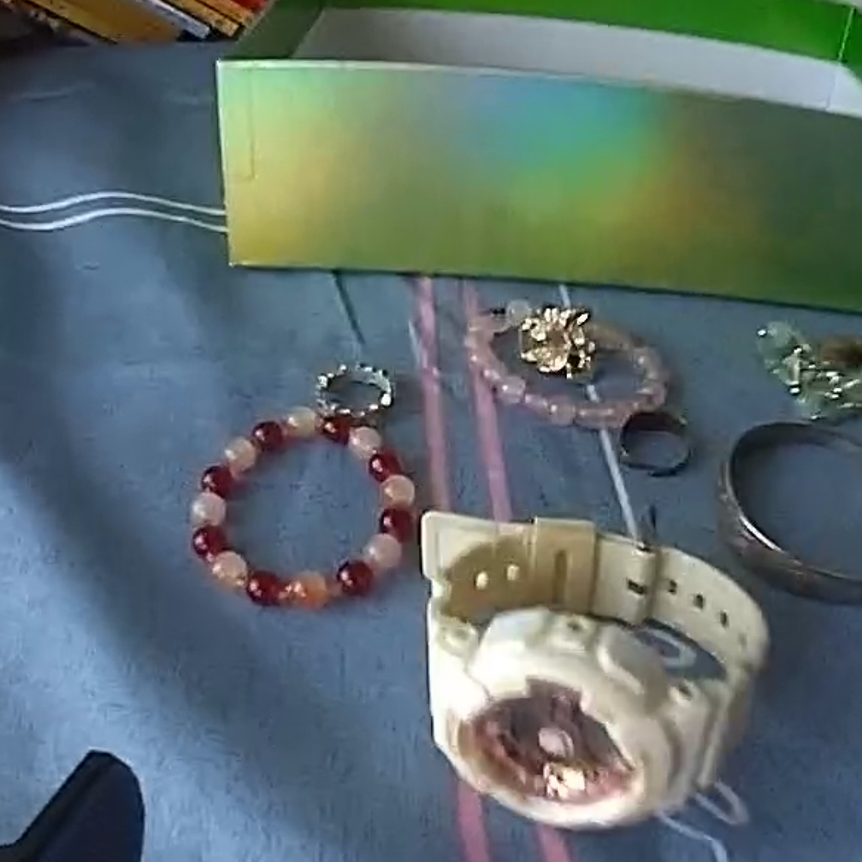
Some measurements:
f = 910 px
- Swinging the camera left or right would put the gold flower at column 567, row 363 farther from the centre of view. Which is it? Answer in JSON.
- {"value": "left"}
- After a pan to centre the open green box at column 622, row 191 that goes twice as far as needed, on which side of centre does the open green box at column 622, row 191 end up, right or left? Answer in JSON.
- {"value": "left"}
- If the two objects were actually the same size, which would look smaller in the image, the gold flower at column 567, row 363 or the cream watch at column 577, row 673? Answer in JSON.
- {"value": "the gold flower"}
